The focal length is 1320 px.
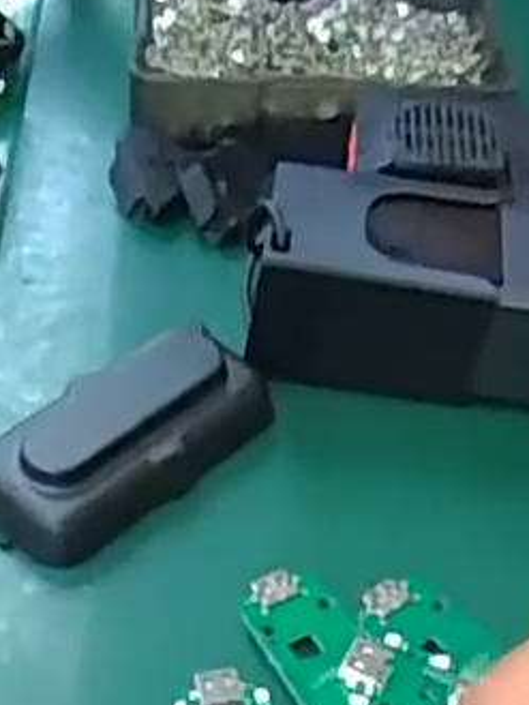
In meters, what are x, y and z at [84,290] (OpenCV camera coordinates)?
(-0.071, -0.025, 0.522)

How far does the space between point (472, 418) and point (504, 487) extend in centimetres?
3.0

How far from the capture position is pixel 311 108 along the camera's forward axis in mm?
565

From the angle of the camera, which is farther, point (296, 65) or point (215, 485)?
point (296, 65)

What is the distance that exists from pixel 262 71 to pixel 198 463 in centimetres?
24.2

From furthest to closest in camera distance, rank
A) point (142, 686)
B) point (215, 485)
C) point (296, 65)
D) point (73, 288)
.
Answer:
1. point (296, 65)
2. point (73, 288)
3. point (215, 485)
4. point (142, 686)

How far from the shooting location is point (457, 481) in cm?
47.3

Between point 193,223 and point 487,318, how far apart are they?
0.14 meters

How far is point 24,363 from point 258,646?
14.7 centimetres

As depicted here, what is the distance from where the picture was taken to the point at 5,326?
1.644ft

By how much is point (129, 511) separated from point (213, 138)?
7.81 inches

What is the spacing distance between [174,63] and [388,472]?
0.731ft

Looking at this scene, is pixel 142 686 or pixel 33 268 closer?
pixel 142 686

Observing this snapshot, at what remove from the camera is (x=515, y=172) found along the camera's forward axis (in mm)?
517

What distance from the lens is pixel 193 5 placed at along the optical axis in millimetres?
616

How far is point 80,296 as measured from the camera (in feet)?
1.70

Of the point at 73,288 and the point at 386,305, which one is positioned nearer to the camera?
the point at 386,305

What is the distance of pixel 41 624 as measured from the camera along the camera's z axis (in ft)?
1.33

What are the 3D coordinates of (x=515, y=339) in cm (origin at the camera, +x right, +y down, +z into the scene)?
(8.6, -0.4, 46.7)

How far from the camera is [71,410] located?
44.3cm

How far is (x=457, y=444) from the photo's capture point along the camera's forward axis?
485mm

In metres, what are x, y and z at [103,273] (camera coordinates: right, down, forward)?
(-0.065, -0.032, 0.534)

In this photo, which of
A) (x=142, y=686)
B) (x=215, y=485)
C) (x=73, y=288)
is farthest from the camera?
(x=73, y=288)
